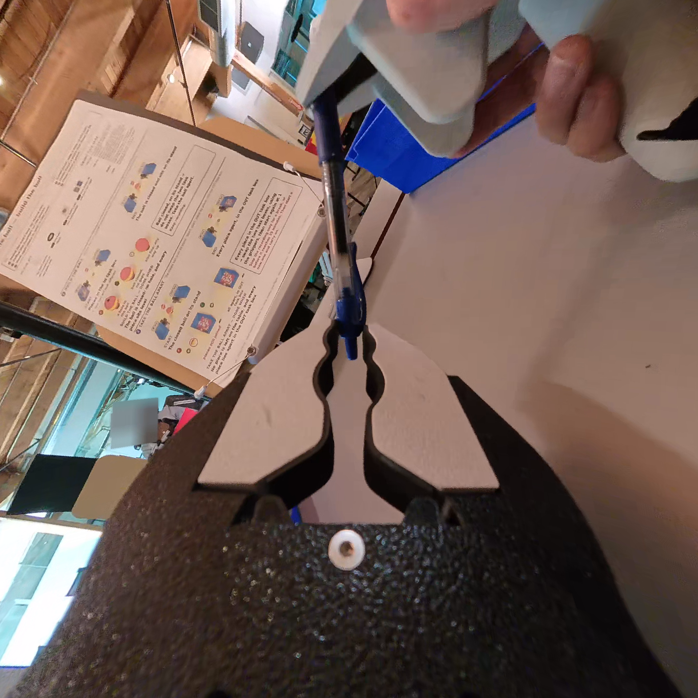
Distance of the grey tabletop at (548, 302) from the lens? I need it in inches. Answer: 6.6
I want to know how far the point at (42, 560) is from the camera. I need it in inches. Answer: 176.8
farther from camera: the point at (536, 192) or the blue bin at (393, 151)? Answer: blue bin at (393, 151)
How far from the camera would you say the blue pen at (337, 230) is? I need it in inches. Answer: 4.9
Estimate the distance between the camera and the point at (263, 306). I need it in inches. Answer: 14.0
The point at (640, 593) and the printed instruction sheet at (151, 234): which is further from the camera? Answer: printed instruction sheet at (151, 234)
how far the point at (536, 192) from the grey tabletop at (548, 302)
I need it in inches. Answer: 3.9
